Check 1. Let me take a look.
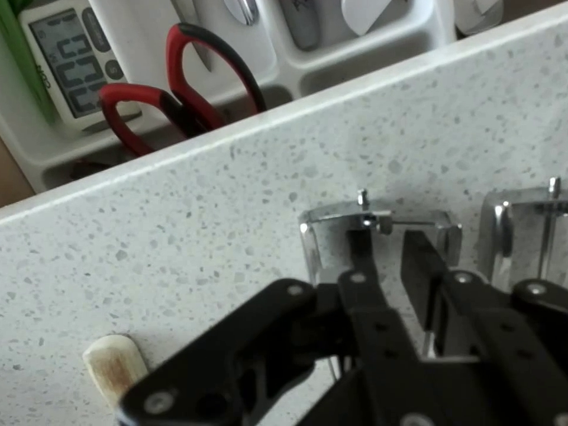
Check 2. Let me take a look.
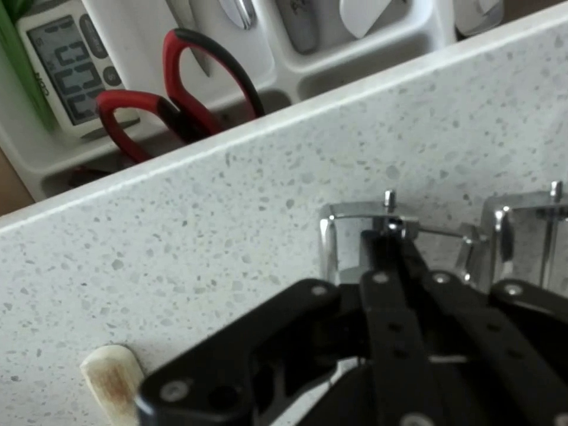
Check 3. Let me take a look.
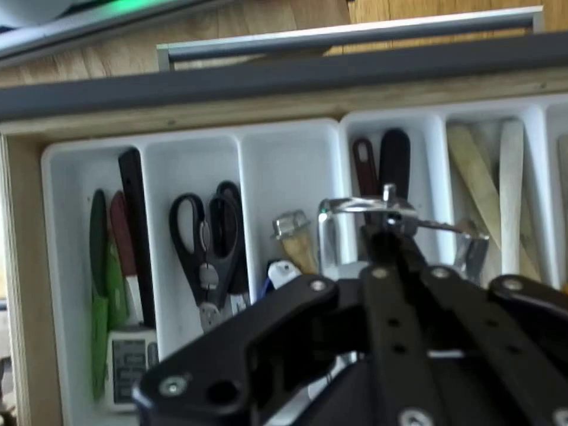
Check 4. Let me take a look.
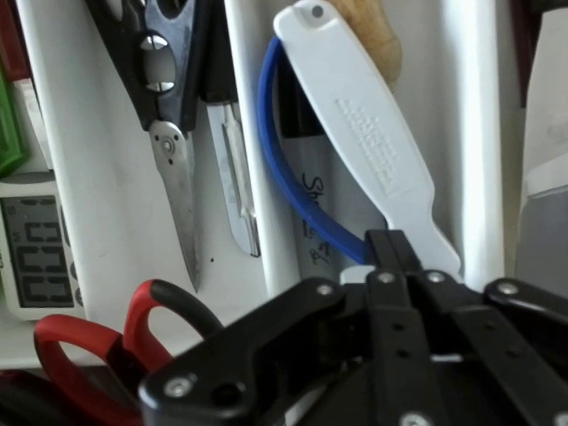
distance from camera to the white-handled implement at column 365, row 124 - 176 millimeters
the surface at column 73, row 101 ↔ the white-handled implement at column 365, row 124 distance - 137 millimeters
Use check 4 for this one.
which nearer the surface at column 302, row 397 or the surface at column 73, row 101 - The surface at column 302, row 397
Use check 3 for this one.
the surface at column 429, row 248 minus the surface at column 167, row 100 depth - 64 millimeters
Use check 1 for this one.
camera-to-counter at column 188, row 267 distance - 189 millimeters
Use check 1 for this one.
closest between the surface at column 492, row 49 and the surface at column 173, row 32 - The surface at column 492, row 49
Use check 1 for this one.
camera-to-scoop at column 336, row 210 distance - 164 millimeters
